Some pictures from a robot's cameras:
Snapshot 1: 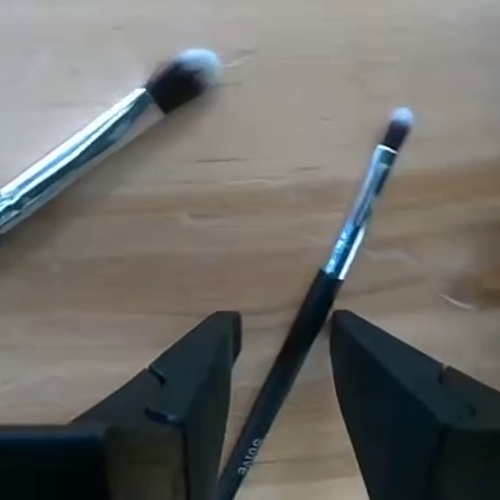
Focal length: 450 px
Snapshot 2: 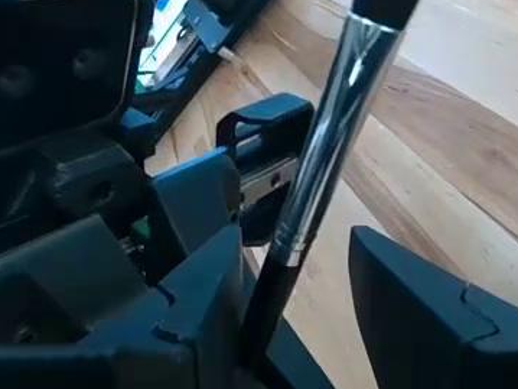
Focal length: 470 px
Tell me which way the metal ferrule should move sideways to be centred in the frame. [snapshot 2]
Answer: left
